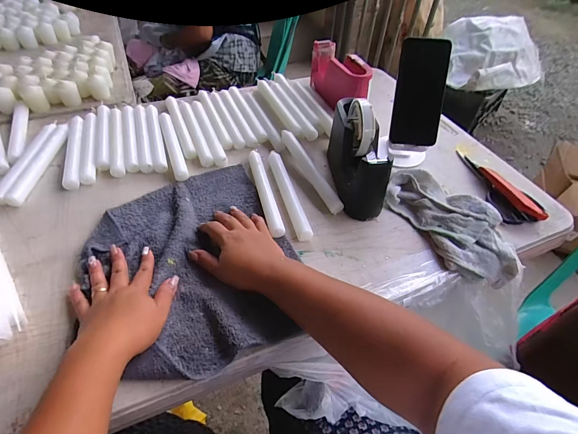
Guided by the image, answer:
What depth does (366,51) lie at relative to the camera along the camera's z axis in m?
2.026

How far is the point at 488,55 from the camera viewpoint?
71.47 inches

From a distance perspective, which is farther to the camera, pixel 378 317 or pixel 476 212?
pixel 476 212

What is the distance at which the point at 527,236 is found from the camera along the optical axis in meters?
0.505

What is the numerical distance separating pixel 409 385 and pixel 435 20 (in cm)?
239.5

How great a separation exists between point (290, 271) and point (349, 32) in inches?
86.18

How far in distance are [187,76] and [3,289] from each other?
93.4cm

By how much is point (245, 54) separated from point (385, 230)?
3.240ft

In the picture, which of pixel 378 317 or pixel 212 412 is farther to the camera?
pixel 212 412

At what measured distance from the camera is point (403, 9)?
5.612 ft

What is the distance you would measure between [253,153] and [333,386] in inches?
15.17

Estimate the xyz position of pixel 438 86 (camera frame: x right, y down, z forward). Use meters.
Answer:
(0.237, -0.207, 0.530)

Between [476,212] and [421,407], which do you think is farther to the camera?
[476,212]

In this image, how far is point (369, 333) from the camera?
31.2 cm

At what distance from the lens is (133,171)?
0.558 metres

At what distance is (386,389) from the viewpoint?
0.993 feet

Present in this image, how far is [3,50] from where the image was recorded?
0.851m

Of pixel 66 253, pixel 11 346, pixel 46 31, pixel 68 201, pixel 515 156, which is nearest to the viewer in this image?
pixel 11 346

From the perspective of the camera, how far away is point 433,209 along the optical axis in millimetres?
497

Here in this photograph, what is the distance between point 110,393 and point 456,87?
2026mm

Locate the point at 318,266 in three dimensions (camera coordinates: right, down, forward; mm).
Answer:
(39, 66, 446)

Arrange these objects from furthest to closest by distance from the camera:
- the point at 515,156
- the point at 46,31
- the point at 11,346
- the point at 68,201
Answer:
the point at 515,156 → the point at 46,31 → the point at 68,201 → the point at 11,346

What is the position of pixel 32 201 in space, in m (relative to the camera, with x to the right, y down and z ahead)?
(-0.389, -0.023, 0.504)
